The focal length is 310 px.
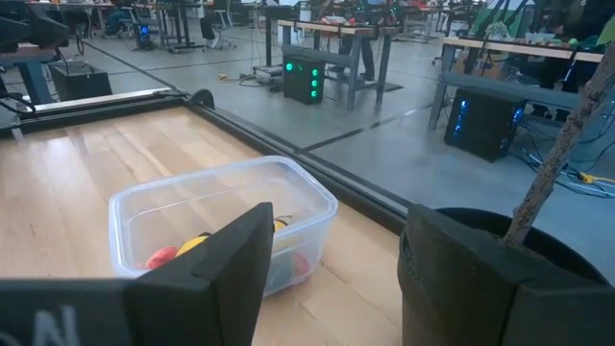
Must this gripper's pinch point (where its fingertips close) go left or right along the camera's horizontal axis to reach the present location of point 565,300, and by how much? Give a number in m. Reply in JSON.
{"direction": "right", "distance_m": 0.028}

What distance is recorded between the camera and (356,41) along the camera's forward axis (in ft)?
10.009

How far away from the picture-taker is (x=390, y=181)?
7.033 ft

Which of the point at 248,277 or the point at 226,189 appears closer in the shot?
the point at 248,277

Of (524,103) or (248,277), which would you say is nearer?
(248,277)

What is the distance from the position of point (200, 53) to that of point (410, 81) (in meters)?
3.083

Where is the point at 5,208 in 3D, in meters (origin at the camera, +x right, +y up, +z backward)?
(-0.355, -0.042, -0.362)

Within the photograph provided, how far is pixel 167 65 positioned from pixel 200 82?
69.3cm

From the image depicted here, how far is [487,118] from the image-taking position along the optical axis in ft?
7.835

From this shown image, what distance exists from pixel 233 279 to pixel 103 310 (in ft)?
0.117

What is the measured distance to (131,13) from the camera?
174.34 inches

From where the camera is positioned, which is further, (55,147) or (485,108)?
(485,108)

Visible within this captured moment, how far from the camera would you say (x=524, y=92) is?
2263mm

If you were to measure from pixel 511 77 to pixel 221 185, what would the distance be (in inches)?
106.25

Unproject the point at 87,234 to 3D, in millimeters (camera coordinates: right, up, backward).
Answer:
(-236, -67, -332)

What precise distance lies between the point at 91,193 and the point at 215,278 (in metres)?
0.426

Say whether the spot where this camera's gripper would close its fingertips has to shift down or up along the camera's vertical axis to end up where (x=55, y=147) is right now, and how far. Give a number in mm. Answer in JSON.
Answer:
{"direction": "up", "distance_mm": 59}

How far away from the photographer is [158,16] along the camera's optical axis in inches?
178.34

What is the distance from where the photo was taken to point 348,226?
370mm

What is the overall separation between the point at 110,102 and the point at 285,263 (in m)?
0.626

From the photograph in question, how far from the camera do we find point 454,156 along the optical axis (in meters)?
2.550

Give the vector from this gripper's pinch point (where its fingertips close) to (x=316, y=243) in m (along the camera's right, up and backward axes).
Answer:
(-0.003, -0.043, -0.163)

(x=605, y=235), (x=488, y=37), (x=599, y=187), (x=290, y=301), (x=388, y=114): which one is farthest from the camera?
(x=388, y=114)

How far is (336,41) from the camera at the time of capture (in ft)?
10.905

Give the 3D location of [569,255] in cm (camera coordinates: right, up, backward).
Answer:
(18.3, -5.8, -21.6)

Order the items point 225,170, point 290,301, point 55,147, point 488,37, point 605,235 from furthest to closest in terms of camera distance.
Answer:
1. point 488,37
2. point 605,235
3. point 55,147
4. point 225,170
5. point 290,301

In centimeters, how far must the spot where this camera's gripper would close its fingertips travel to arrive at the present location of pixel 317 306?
19.1
